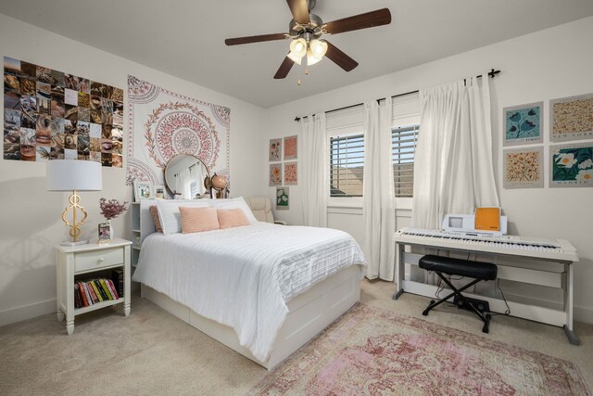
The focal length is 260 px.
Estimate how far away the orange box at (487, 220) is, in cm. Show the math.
Edges: (474, 219), (500, 219)
True size ≈ 26.5 cm
Size in pixels = 500 - 474 = 26 px
Depth = focal length * true size / size in pixels = 260 * 26.5 / 26 = 265.0 cm
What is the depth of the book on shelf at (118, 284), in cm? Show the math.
Edges: (118, 267), (119, 297)
True size ≈ 29.1 cm
Size in pixels = sqrt((119 - 118)^2 + (297 - 267)^2) = 30 px
Depth = focal length * true size / size in pixels = 260 * 29.1 / 30 = 252.2 cm
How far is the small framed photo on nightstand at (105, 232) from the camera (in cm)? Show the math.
Edges: (103, 222), (104, 243)
True size ≈ 20.4 cm
Size in pixels = sqrt((104 - 103)^2 + (243 - 222)^2) = 21 px
Depth = focal length * true size / size in pixels = 260 * 20.4 / 21 = 252.6 cm
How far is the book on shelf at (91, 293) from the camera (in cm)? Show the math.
Edges: (87, 281), (94, 304)
True size ≈ 21.4 cm
Size in pixels = sqrt((94 - 87)^2 + (304 - 281)^2) = 24 px
Depth = focal length * true size / size in pixels = 260 * 21.4 / 24 = 231.8 cm
